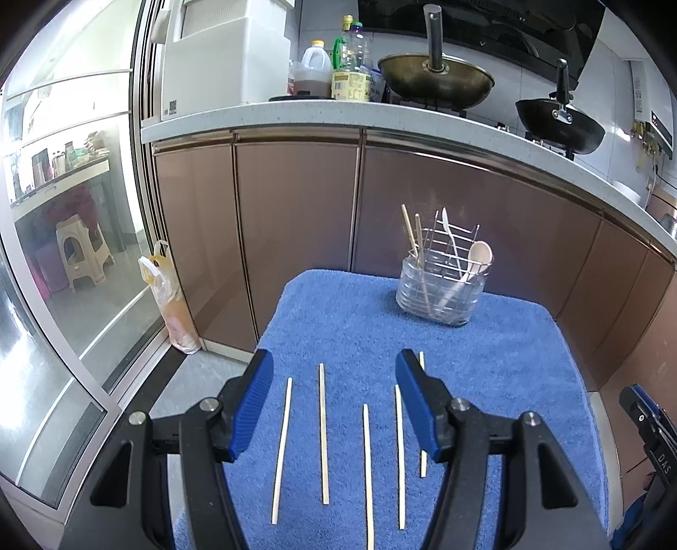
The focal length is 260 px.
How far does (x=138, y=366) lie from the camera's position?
750mm

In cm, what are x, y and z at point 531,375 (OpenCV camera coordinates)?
(32.4, 15.1, 31.9)

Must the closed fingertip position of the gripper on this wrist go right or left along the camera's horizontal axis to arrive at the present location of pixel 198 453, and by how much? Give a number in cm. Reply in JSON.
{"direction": "left", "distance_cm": 3.6}

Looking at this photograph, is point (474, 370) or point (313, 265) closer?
point (474, 370)

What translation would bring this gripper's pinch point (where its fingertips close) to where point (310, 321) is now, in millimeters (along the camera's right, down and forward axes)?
(-40, 25, 288)

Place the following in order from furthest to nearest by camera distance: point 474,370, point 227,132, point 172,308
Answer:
point 172,308
point 227,132
point 474,370

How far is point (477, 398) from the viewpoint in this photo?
0.979 ft

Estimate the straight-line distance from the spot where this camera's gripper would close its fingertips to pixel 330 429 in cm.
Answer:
19.3

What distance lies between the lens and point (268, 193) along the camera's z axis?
0.489 meters

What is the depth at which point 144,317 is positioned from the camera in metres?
0.808

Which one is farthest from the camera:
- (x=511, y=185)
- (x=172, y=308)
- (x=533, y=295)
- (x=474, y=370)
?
(x=172, y=308)

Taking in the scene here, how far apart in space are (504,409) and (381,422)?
0.606 ft

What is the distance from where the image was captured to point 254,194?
49.6 centimetres

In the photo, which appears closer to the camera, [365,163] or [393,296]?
[365,163]

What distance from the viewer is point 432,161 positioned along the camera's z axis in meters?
0.389

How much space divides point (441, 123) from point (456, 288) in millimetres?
272

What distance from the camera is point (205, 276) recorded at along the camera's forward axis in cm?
65.5

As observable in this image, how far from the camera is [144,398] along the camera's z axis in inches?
26.67

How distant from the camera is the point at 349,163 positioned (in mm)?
423

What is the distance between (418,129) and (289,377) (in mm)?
427

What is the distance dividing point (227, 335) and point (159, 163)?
1.836ft

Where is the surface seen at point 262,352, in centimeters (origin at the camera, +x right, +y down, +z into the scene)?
(-3.3, 3.1, 11.3)

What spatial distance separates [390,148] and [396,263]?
22.9cm

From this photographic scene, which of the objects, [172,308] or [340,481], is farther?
[172,308]

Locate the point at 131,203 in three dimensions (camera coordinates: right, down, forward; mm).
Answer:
(-710, -284, 665)

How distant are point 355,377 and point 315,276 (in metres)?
0.244

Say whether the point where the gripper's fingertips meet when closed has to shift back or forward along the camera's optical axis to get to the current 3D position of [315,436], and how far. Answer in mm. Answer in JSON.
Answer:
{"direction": "forward", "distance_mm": 130}
